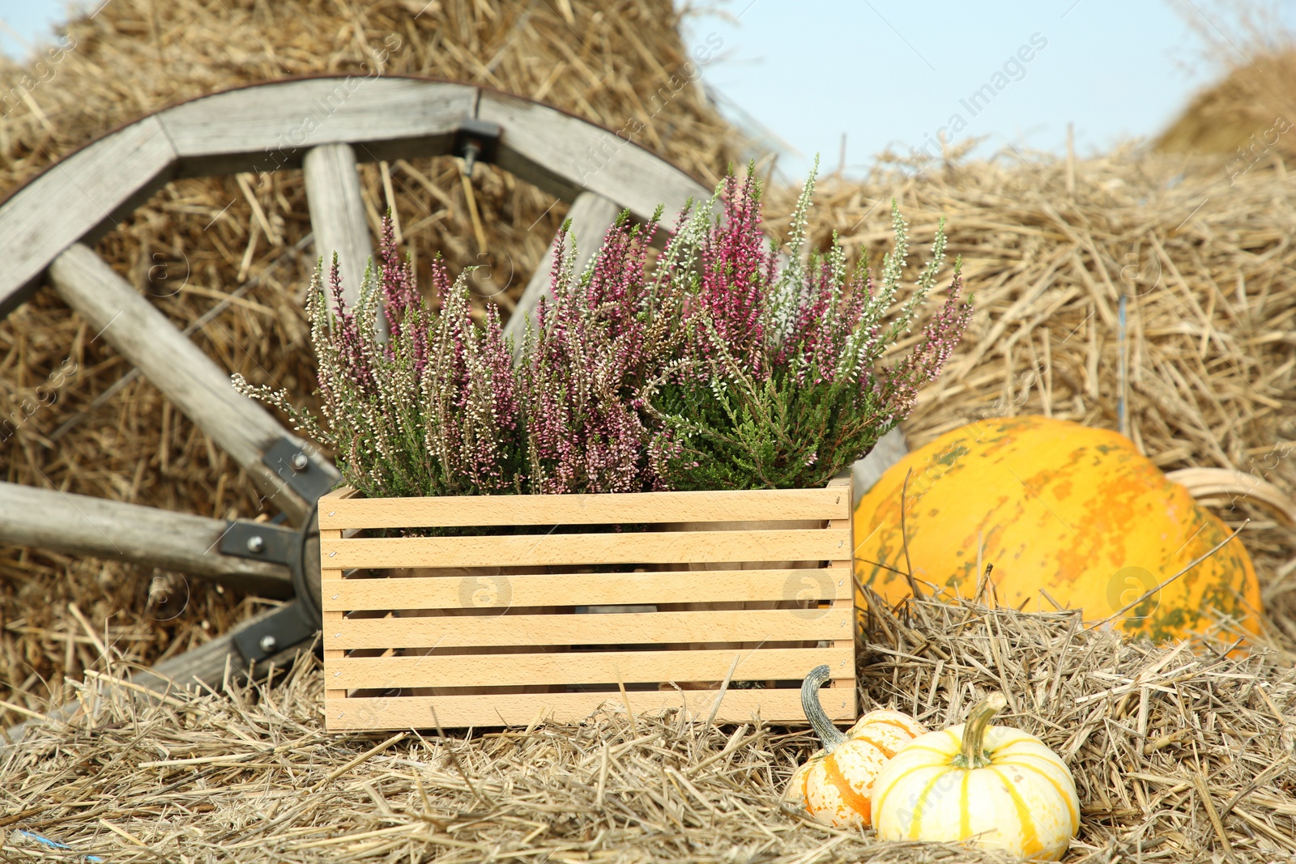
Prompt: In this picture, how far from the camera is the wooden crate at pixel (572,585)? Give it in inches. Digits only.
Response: 33.6

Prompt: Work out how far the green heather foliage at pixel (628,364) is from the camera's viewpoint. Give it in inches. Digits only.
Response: 35.5

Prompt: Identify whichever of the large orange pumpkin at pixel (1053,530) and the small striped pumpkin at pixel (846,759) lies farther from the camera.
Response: large orange pumpkin

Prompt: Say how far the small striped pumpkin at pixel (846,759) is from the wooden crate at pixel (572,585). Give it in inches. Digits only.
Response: 8.1

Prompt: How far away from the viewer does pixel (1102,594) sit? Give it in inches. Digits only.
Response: 40.2

